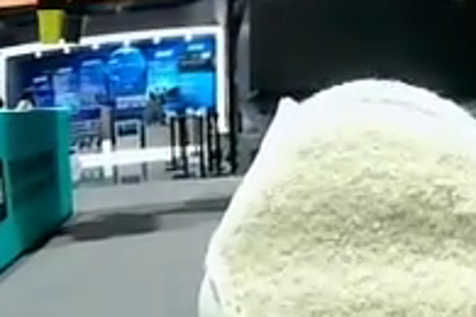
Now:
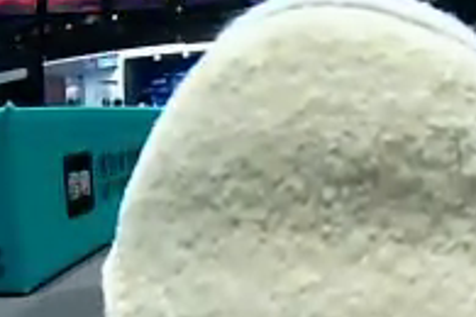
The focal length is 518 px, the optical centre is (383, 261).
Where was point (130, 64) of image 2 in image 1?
[12, 63]
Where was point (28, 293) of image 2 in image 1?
out of view
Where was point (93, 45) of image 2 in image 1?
out of view
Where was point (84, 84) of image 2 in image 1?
out of view
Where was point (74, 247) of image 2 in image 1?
out of view
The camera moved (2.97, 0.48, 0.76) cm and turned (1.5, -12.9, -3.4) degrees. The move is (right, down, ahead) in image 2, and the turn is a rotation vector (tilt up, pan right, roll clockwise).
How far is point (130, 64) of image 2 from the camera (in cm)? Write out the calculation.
Same point in image 1: (12, 63)
Lens distortion: too large to triangulate
Estimated depth ≈ 431.4 cm
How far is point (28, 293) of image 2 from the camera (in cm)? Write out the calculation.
Same point in image 1: out of view, so can't triangulate
Estimated depth ≈ 32.4 cm
